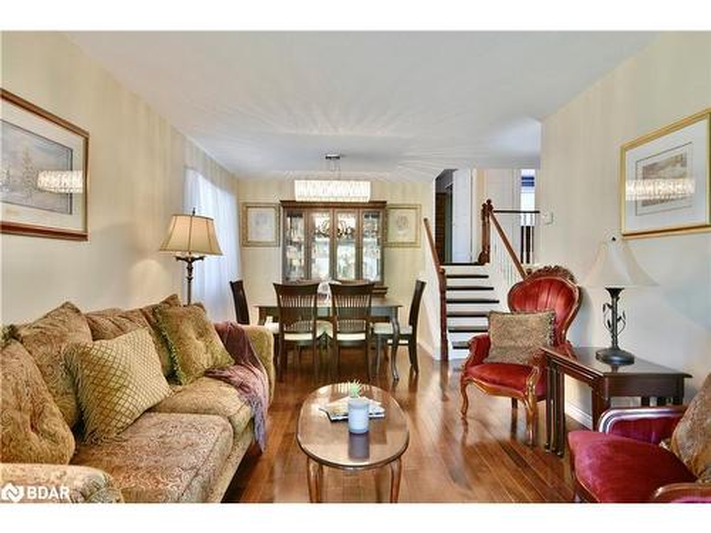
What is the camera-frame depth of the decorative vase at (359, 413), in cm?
174.6
